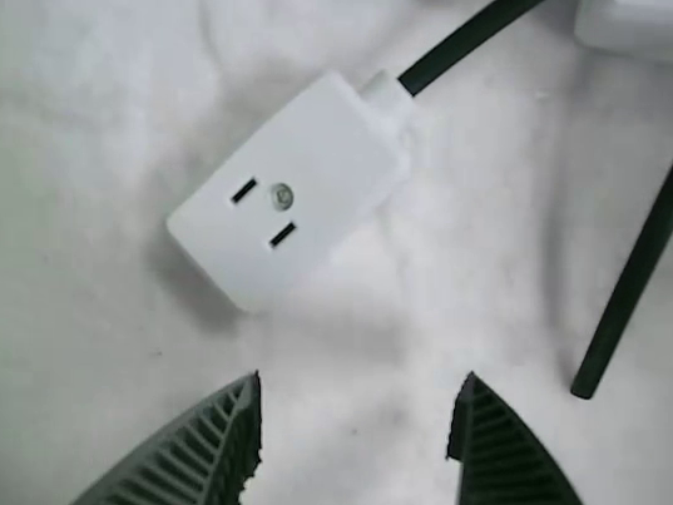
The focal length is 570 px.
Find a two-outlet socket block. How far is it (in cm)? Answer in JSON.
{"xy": [327, 157], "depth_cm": 10.1}
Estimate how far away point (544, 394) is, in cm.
12.5
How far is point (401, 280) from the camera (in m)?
0.122
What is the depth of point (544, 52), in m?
0.110
